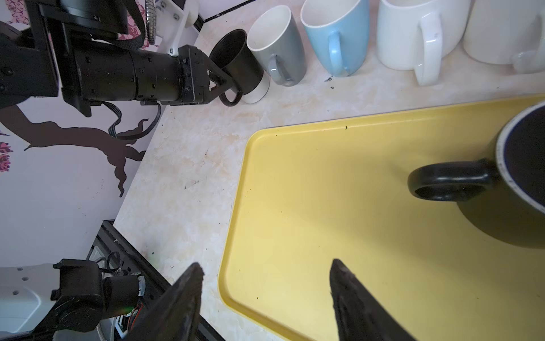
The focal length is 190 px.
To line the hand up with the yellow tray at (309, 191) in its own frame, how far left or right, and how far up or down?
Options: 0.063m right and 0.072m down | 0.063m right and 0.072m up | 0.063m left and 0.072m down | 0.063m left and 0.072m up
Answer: 0.063m right and 0.072m down
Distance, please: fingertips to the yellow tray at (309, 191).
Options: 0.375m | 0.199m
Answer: 0.199m
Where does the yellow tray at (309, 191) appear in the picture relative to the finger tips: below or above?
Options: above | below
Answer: above
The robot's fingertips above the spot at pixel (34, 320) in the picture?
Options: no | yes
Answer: yes
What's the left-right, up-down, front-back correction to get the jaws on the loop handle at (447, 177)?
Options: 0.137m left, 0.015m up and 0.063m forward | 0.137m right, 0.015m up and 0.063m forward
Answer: 0.137m right, 0.015m up and 0.063m forward
